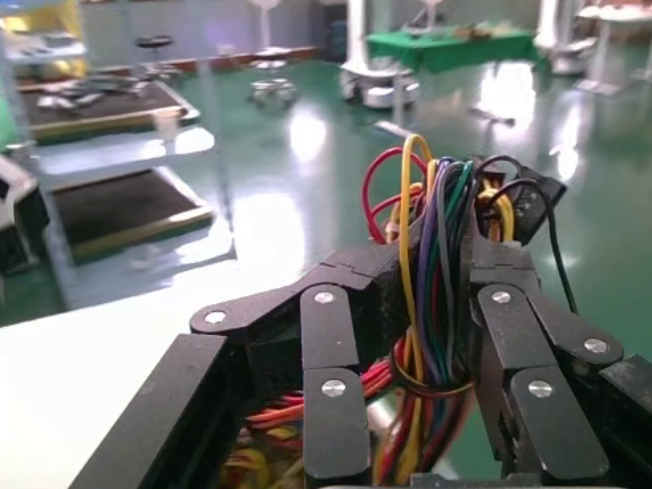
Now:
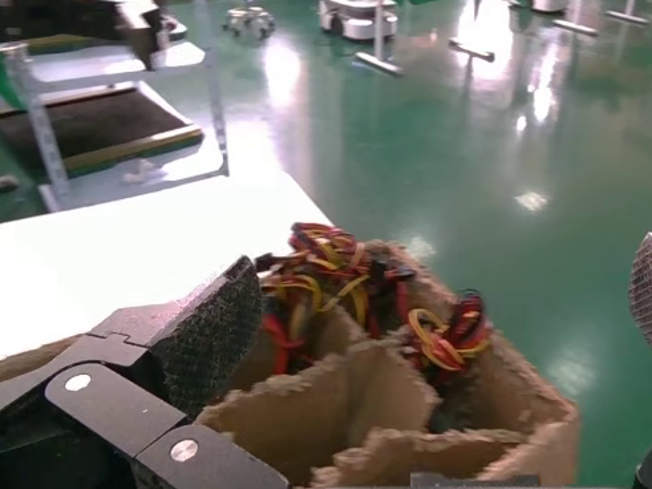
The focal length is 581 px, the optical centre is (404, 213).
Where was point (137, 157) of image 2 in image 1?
[146, 242]
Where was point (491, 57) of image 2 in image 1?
[512, 123]
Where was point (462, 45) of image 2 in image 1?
[482, 112]
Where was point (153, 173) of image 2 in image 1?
[161, 258]
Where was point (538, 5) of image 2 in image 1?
[558, 69]
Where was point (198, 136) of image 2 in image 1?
[208, 218]
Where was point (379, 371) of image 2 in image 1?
out of view
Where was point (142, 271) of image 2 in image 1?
[122, 388]
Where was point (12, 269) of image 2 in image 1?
out of view
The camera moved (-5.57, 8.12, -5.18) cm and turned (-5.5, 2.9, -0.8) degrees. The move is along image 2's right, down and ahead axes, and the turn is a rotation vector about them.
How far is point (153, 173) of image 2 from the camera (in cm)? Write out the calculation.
Match in image 1: (161, 258)
Lens distortion: small
With the camera's turn undone = (161, 258) rotated by (5.5, -2.9, 0.8) degrees = (126, 199)
Disparity in x = 126 - 153 = -27 px
Pixels from centre = 126 - 404 = -278 px
Depth = (focal length × move right - pixels from centre × move ahead) / disparity = (581 × (-5.57) - (-278) × (-5.18)) / (-27) = (-3236.17 - 1440.04) / (-27) = -4676.21 / (-27) = 173.2 cm
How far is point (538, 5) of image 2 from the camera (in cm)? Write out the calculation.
Match in image 1: (558, 69)
Lens distortion: small
With the camera's turn undone = (558, 69) rotated by (5.5, -2.9, 0.8) degrees = (533, 12)
Disparity in y = 12 - 5 = 7 px, too small to triangulate
Estimated depth ≈ 600.8 cm
